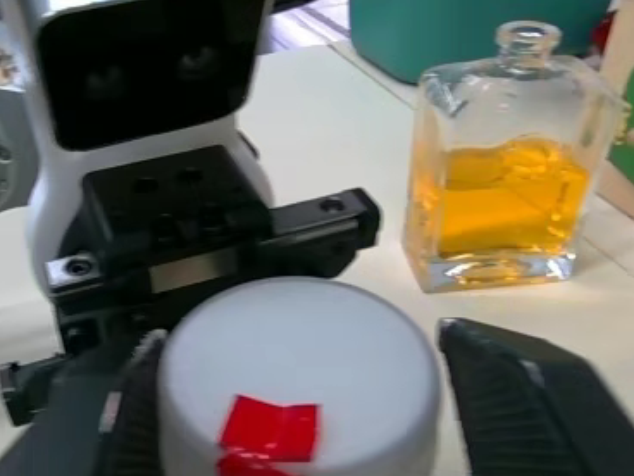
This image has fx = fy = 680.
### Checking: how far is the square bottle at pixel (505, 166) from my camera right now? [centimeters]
36.7

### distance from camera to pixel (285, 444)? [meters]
0.080

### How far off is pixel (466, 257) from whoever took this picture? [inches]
15.5

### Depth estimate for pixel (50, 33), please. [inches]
3.9

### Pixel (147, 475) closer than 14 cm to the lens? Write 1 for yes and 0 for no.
1

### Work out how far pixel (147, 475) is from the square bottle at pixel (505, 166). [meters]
0.322

